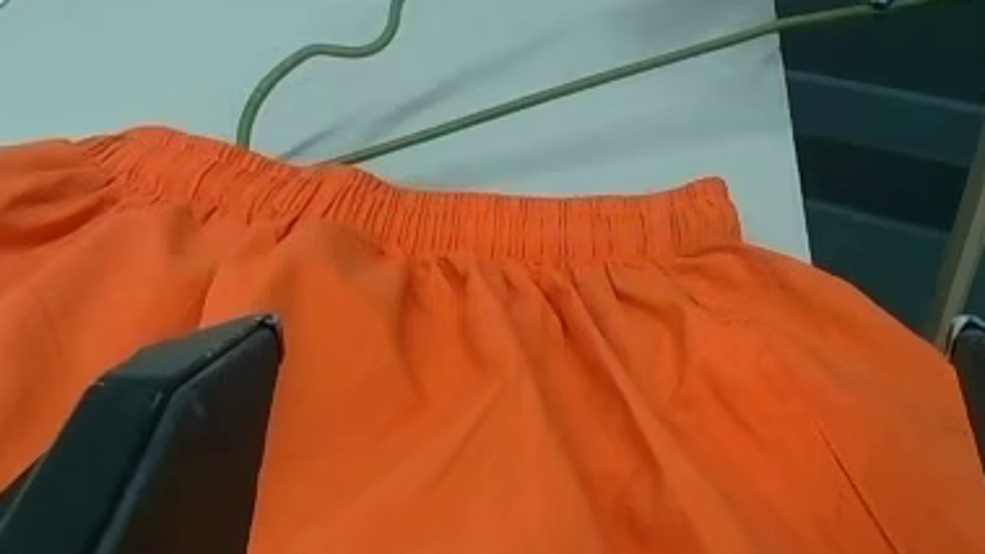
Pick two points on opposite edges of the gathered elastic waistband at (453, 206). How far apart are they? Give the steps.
True size ≈ 20.9 cm
Edge pixels: (110, 175), (738, 233)
Apparent size = √((738 − 110)² + (233 − 175)²) = 631 px
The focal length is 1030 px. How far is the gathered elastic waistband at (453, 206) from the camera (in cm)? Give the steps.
Depth = focal length × true size ÷ apparent size = 1030 × 20.9 ÷ 631 = 34.1 cm
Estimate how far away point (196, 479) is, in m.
0.08
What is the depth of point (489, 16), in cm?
47.4
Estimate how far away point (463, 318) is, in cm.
29.3
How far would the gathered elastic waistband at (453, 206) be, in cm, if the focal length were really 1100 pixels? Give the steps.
Depth = focal length × true size ÷ apparent size = 1100 × 20.9 ÷ 631 = 36.4 cm
